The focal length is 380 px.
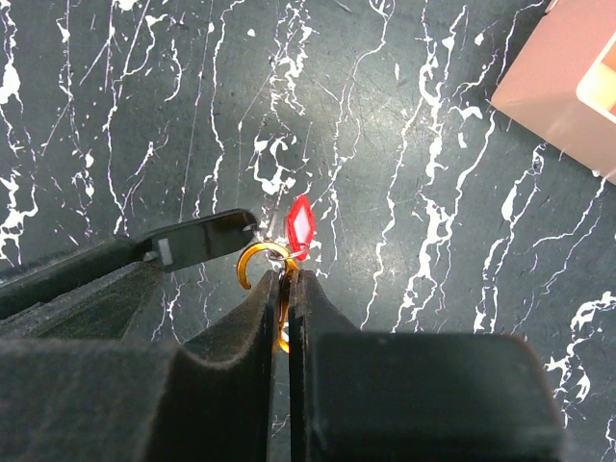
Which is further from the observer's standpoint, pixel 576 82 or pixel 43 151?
pixel 43 151

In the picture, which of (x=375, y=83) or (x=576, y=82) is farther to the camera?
(x=375, y=83)

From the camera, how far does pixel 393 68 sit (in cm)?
26.1

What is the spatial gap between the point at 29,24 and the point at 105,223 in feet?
0.454

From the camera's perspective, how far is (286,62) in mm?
257

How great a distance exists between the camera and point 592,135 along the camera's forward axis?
22.0cm

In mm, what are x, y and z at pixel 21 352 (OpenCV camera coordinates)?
(-25, 10, 32)

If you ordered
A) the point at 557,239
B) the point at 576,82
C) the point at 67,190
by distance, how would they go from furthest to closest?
the point at 557,239
the point at 67,190
the point at 576,82

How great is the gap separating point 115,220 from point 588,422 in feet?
1.493

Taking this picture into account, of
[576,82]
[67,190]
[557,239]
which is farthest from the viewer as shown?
[557,239]

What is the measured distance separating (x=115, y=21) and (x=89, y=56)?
29 mm

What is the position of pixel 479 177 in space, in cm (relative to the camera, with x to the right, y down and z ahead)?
(12.9, -4.3, 28.4)

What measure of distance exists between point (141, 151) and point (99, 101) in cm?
4.3

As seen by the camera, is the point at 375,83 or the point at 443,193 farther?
the point at 443,193

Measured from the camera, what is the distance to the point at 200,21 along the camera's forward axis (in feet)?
0.816

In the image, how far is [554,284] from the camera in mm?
311

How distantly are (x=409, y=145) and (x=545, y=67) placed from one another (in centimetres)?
9.2

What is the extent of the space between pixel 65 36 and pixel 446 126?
26.7 centimetres

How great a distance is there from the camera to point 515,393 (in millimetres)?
33

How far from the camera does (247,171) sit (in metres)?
0.277

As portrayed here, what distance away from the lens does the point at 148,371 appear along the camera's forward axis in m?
0.031

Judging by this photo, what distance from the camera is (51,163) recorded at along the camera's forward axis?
27.1 centimetres

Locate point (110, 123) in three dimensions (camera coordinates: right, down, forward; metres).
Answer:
(-0.140, -0.078, 0.265)
